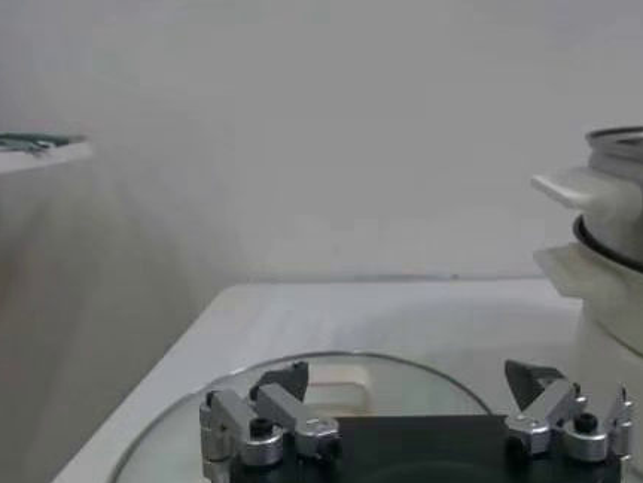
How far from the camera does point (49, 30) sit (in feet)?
2.223

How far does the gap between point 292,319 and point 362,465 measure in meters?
0.455

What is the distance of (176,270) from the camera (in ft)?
2.448

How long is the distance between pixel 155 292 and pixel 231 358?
0.287m

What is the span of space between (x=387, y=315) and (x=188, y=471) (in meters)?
0.292

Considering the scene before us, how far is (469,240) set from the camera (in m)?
0.664

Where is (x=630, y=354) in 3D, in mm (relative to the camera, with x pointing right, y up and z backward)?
(193, -70, -282)

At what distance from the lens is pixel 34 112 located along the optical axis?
0.711 m

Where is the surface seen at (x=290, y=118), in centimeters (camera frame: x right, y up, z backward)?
(-3.8, 16.1, -65.8)

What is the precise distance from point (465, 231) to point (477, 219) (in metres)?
0.023

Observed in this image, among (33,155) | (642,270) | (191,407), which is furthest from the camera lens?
(33,155)

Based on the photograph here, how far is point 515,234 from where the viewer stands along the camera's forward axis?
652mm

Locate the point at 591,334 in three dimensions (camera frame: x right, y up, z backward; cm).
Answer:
(18.8, -6.5, -31.7)

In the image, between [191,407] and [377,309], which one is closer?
[191,407]

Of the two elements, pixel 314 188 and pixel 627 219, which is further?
pixel 314 188

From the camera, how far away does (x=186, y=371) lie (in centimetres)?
50.6

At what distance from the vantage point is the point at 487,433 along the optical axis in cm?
15.4

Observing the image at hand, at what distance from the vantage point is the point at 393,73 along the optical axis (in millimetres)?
621

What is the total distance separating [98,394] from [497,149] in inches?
28.50

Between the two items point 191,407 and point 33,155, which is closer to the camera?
point 191,407

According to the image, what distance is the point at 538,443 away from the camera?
0.141 metres

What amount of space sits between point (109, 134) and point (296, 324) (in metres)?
0.372

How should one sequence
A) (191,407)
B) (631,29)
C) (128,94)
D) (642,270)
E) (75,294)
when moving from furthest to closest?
1. (75,294)
2. (128,94)
3. (631,29)
4. (191,407)
5. (642,270)
